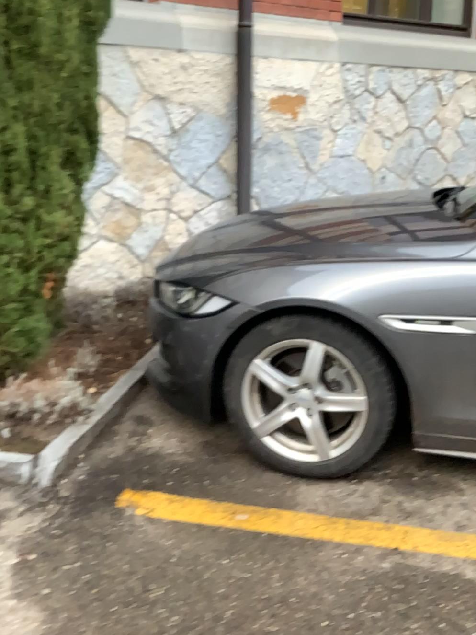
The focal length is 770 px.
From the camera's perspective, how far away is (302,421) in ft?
9.42

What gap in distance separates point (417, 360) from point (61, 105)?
5.77 feet

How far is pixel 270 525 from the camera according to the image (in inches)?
103

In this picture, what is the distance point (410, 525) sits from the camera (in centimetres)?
263

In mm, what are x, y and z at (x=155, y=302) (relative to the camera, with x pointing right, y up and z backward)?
(-330, 59, -3067)

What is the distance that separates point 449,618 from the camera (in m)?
2.19

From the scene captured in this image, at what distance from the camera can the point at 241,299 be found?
281 centimetres

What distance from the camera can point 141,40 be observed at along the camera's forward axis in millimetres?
4809

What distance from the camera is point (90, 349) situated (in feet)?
12.2

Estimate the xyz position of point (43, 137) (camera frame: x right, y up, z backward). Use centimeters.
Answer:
(-80, 74, -310)

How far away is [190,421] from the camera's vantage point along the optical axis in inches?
131

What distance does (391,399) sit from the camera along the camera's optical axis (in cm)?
287

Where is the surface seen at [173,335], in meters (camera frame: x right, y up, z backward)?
(-0.25, -0.07, -3.01)

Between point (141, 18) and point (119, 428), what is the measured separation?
2.83 m

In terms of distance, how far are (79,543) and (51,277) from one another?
4.19 feet

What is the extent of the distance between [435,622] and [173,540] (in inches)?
33.0

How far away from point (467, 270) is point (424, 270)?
142mm
